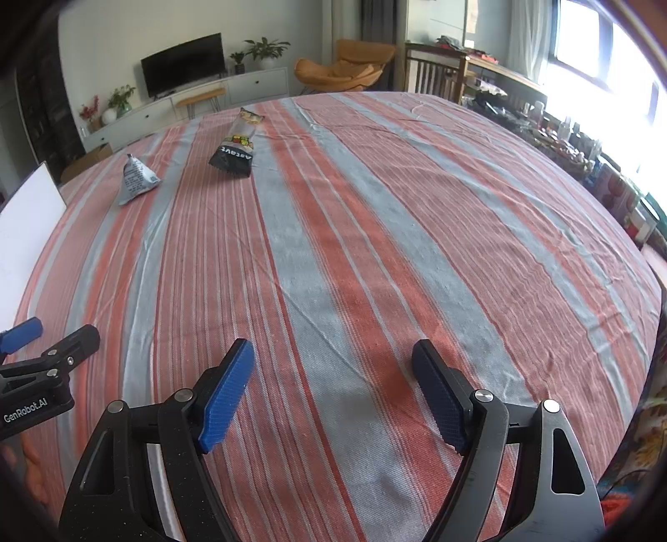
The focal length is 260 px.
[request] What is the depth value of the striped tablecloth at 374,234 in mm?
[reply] 176
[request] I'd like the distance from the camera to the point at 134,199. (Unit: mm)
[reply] 228
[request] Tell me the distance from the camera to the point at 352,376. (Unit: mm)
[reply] 115
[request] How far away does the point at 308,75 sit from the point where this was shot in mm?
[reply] 1486
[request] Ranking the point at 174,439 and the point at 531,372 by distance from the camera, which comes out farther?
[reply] point at 531,372
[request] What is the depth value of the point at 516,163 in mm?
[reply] 278
